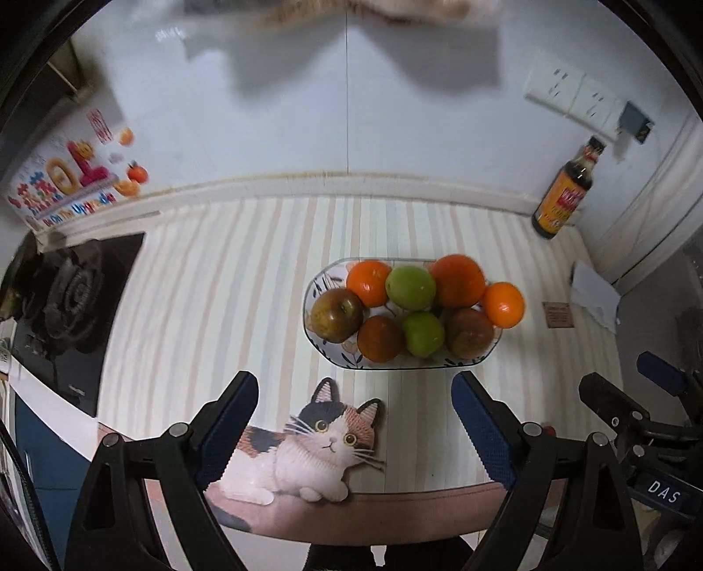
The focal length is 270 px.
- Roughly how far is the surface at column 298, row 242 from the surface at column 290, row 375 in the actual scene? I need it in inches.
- 8.4 in
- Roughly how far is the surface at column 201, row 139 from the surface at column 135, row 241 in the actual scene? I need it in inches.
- 10.8 in
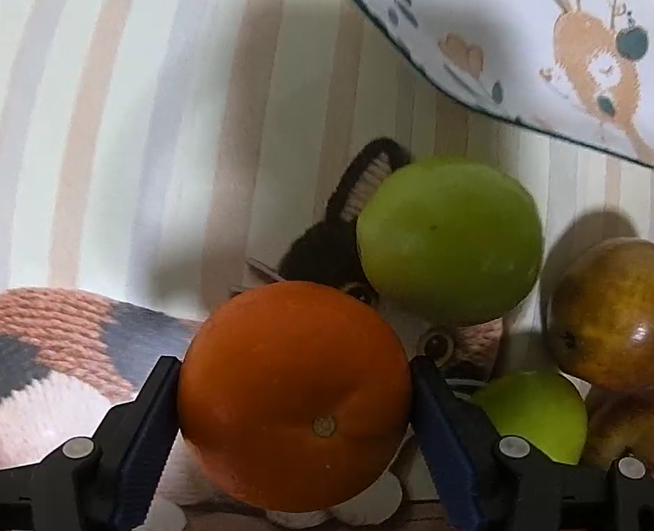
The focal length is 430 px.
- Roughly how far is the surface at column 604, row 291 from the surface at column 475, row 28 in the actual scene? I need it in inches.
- 3.9 in
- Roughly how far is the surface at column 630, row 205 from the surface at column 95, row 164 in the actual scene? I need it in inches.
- 8.2 in
